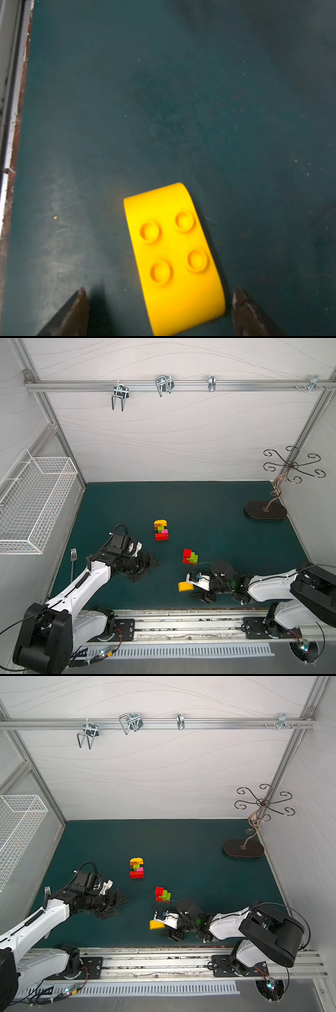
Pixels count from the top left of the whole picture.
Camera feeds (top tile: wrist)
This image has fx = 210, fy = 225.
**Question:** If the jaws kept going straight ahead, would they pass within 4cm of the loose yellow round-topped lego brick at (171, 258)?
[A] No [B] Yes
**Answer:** [B]

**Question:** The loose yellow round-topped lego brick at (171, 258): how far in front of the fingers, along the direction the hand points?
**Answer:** 0.6cm.

